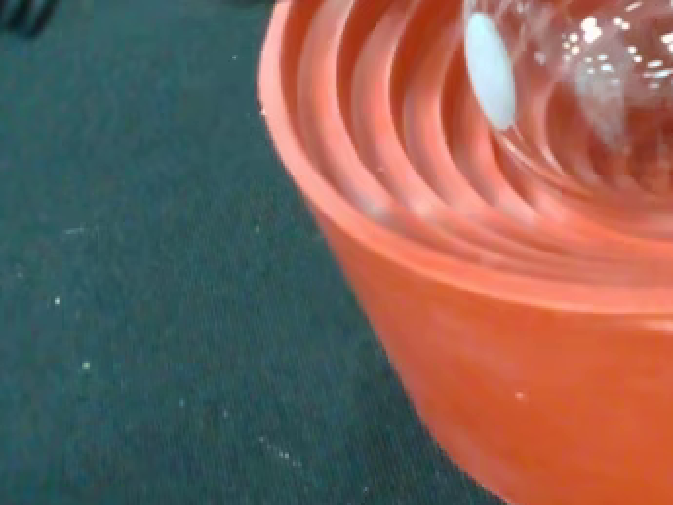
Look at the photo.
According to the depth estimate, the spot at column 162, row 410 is 6.9 inches from the camera.
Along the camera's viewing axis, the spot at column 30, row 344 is 7.6 inches out.
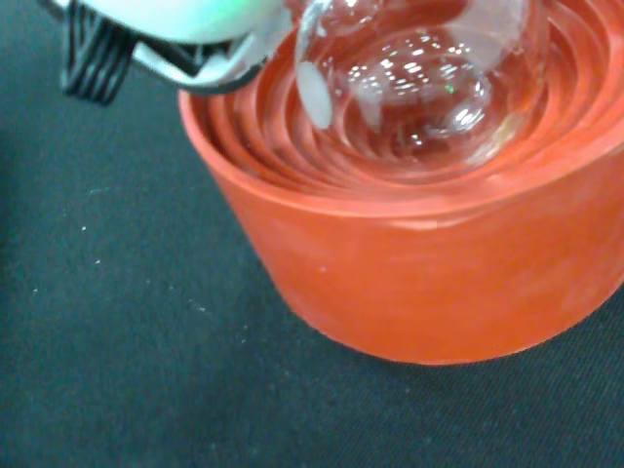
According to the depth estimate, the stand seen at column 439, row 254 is 3.7 inches from the camera.
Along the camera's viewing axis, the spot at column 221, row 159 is 4.1 inches out.
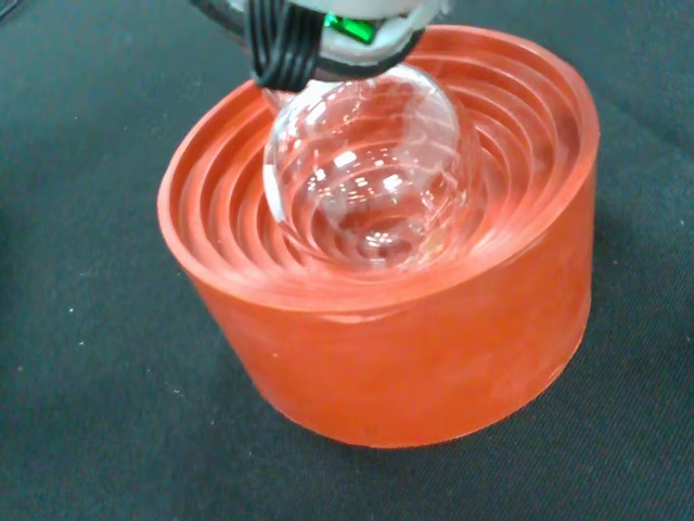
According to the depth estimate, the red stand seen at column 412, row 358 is 4.8 inches from the camera.
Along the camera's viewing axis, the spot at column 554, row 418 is 5.7 inches out.
